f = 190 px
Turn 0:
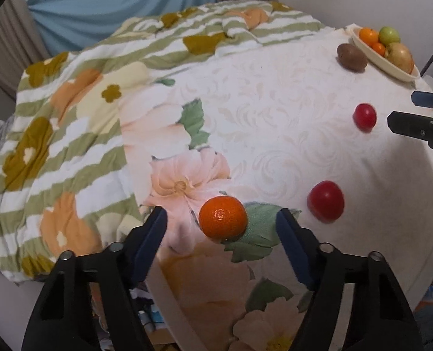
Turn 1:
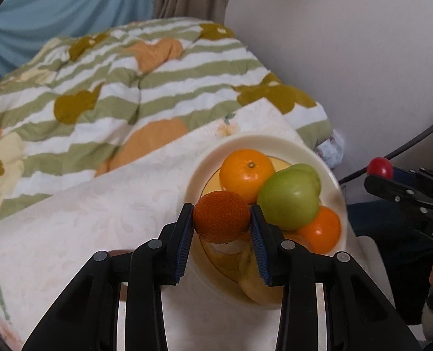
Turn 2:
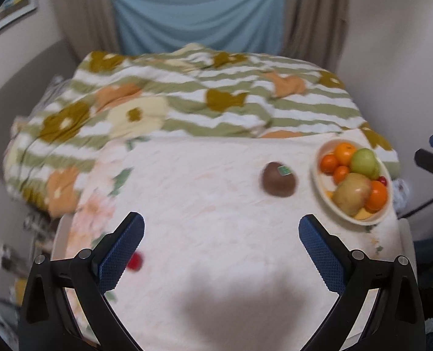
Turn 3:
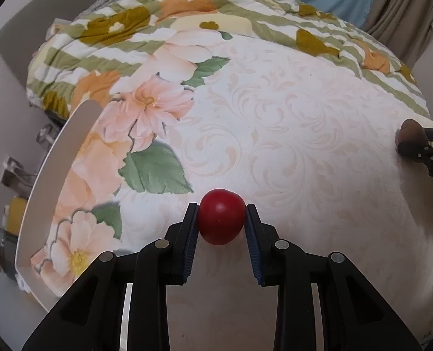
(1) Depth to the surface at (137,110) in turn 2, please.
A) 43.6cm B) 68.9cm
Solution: B)
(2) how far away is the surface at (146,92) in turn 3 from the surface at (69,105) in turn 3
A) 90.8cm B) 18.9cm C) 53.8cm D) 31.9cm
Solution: C)
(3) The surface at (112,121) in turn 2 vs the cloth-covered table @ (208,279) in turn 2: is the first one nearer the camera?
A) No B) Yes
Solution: A)
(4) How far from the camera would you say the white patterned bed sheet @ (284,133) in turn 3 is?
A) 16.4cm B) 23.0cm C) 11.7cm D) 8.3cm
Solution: A)
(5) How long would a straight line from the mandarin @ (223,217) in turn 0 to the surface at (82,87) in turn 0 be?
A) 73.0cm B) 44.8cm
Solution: A)
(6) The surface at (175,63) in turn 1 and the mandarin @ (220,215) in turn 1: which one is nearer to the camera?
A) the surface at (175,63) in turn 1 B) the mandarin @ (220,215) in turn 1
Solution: B)
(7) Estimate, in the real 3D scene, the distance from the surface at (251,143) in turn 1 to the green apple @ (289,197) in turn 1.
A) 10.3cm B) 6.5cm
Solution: A)
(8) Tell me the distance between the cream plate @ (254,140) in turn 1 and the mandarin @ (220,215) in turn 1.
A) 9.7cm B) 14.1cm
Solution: B)
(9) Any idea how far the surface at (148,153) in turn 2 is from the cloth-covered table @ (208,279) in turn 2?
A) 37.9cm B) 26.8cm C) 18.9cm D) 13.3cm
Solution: B)
